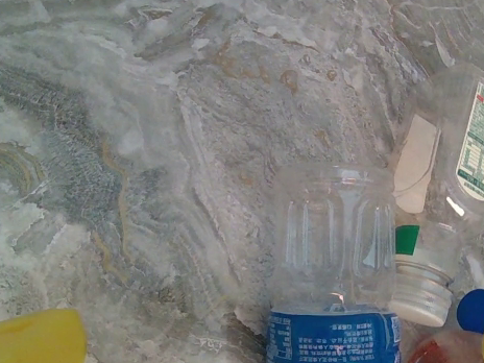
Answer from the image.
Q: If the green-and-white label @ 481,137 were shoved to the left across the picture, would it head toward the edge or the middle?
A: The middle.
Q: Which side edge of the image, right or left, would the green-and-white label @ 481,137 reach if pushed sideways along the longest route out?
A: Left.
Q: If the gripper swept sideways toward the white-capped bottle @ 419,293, which of its sides, right or left, would the gripper reach first, as seen from the camera?
A: Left.
Q: Which side edge, right or left, could the white-capped bottle @ 419,293 reach only after the longer sideways trip?
A: Left.
